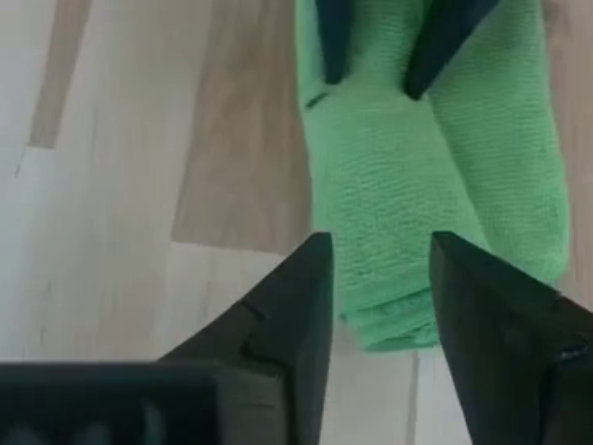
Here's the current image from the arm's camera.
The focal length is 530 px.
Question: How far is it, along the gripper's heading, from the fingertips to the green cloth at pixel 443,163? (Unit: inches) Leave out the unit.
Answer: 3.4

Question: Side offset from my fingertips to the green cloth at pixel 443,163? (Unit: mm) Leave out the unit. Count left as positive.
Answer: -31

